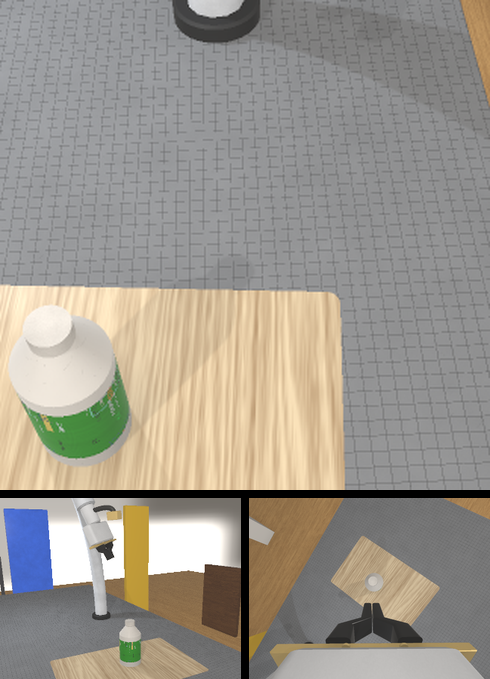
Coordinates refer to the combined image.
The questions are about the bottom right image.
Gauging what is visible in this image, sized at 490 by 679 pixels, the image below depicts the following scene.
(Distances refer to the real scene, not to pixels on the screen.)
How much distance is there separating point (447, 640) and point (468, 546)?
397 mm

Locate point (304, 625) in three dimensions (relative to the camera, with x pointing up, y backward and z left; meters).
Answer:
(-0.186, -0.475, 0.325)

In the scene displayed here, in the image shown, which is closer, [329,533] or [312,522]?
[329,533]

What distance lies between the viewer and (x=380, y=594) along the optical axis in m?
0.43

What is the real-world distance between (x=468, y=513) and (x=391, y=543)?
332 mm

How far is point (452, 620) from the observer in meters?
0.39

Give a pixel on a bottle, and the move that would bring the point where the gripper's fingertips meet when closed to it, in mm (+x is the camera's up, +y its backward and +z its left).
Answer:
(373, 582), offset (45, -191, -12)

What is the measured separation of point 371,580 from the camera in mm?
300

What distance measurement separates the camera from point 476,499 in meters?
0.94

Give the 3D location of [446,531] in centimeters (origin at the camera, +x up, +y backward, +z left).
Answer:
(24.2, -40.4, -32.9)

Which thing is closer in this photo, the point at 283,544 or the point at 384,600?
the point at 384,600

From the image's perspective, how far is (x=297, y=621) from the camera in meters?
0.48

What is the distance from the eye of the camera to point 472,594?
387 millimetres

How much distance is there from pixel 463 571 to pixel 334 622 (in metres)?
0.61

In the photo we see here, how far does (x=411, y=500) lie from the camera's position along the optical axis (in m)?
0.42

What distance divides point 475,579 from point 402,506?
17.35 inches

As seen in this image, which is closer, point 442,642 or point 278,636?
point 442,642

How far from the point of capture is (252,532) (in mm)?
1053
